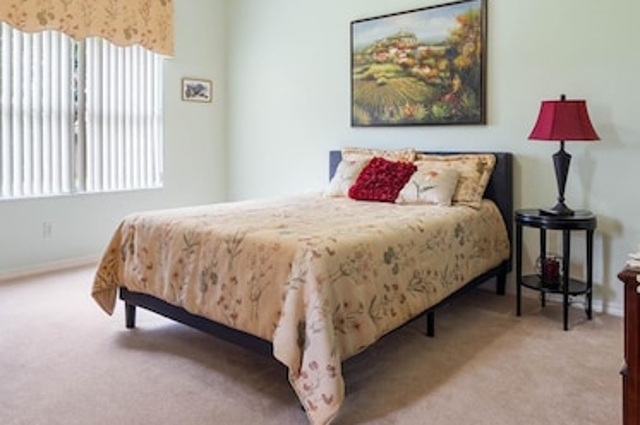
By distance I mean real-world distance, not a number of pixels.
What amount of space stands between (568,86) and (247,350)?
2586mm

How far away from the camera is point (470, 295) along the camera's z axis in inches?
143

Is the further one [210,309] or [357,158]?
[357,158]

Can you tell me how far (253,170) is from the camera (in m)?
5.30

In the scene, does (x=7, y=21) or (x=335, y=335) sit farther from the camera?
(x=7, y=21)

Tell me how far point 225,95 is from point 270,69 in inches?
28.3

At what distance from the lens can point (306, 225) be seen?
8.42ft

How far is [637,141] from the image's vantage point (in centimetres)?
304

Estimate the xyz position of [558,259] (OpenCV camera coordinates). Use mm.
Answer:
(1532, 289, 3315)

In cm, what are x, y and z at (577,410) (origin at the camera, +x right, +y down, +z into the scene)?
(104, 79, 216)

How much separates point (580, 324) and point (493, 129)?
141cm

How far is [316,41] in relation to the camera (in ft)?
15.0

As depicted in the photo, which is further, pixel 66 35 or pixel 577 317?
pixel 66 35

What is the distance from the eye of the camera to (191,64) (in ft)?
16.6

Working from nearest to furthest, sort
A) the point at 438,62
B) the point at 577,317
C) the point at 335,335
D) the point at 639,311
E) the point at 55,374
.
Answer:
the point at 639,311 < the point at 335,335 < the point at 55,374 < the point at 577,317 < the point at 438,62

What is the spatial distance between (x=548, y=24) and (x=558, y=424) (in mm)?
2476

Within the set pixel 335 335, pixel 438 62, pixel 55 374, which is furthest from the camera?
pixel 438 62

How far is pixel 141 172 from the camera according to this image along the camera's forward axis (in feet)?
15.9

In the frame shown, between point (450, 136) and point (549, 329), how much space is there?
1.55 meters

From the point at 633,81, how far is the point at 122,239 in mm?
3174

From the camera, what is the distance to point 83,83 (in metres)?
4.29

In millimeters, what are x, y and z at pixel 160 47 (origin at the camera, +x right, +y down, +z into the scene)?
(-1532, -1595, 4678)

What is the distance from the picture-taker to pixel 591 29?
10.2 ft
